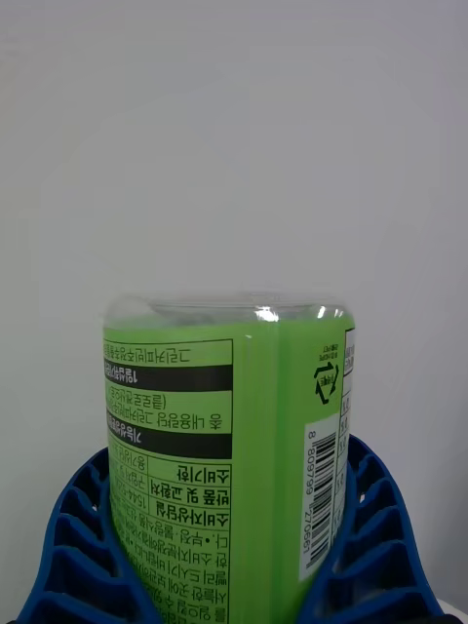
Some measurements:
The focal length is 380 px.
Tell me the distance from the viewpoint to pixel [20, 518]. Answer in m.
Around 0.17 m.
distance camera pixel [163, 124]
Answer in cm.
About 19 cm.
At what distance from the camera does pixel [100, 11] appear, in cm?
18 cm or so.
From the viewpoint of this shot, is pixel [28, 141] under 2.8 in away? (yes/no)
No
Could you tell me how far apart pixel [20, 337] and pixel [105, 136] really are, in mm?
I get 101 mm.
